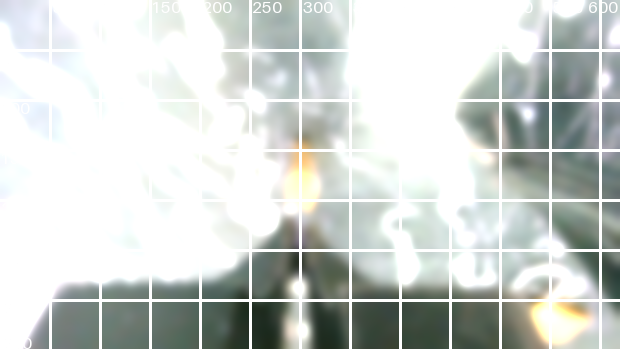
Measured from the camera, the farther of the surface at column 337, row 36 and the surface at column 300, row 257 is the surface at column 337, row 36.
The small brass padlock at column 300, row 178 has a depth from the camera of 0.156 metres.
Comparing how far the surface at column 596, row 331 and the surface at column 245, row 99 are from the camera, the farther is the surface at column 596, row 331.
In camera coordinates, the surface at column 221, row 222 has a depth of 0.225 metres.
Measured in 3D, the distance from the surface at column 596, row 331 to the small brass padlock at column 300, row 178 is 0.273 metres.
